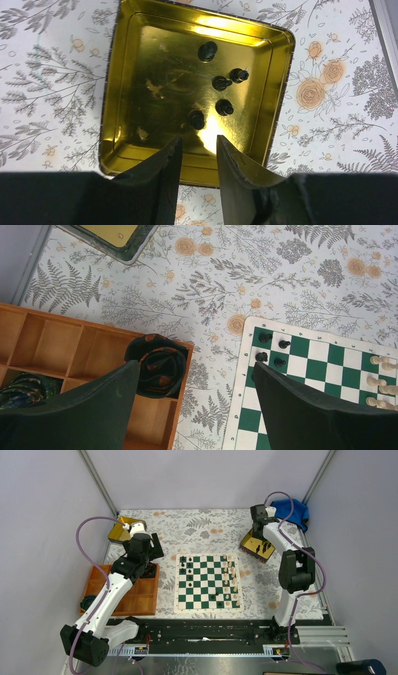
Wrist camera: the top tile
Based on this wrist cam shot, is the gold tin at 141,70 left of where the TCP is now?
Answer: Yes.
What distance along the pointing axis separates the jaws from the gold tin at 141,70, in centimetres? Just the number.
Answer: 10.5
